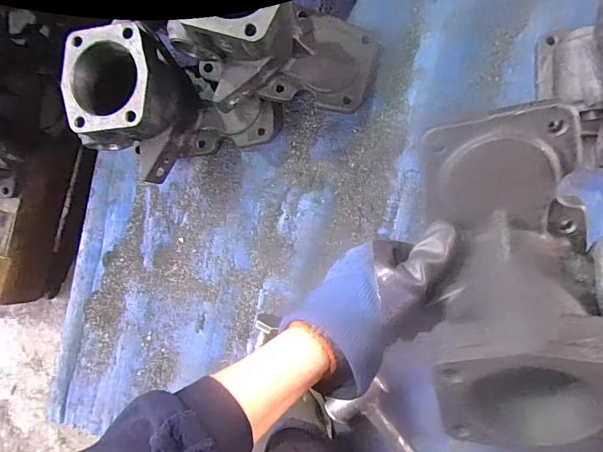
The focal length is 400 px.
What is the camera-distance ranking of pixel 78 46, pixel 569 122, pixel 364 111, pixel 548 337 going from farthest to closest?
pixel 364 111 → pixel 78 46 → pixel 569 122 → pixel 548 337

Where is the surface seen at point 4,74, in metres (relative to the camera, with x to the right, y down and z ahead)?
(-0.368, -0.188, 0.497)

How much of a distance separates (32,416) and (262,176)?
2.088 ft

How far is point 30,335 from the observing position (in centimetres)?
70.6

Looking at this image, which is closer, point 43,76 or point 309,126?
point 309,126

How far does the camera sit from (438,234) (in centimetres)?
29.9

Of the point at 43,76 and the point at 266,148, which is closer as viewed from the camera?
the point at 266,148

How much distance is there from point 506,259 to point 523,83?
0.25 meters

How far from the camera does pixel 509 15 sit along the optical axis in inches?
17.01

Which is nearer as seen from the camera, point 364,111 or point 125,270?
point 364,111

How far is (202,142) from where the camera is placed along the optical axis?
0.49m

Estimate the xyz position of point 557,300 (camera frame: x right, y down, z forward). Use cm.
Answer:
(15.2, 4.4, 23.9)

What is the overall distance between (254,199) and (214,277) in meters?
0.11

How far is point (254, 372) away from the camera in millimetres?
262

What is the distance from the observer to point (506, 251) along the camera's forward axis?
10.73 inches

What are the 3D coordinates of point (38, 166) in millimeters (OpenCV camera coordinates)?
(-395, -89, 604)

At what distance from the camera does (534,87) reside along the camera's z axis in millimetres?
420

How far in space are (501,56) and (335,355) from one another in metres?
0.37

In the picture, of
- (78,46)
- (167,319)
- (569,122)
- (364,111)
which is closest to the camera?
(569,122)

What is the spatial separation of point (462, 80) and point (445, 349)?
32.4 cm

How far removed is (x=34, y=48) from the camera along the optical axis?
52.9 centimetres

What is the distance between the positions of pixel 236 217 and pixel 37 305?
0.46m

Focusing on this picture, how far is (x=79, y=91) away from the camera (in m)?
0.39
